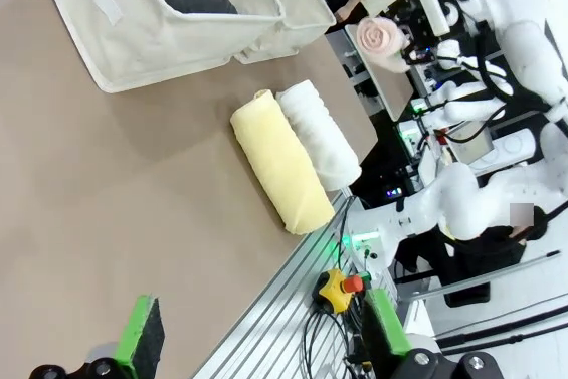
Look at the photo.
Q1. Depth of the yellow towel from the viewer? Say it as you would aloud.
A1. fifty-two centimetres

Q2. The yellow towel — real length? Say it as you would aloud.
A2. twenty-one centimetres

Q3. Quick check: width of the yellow towel? Say it as you would aloud.
A3. eight centimetres

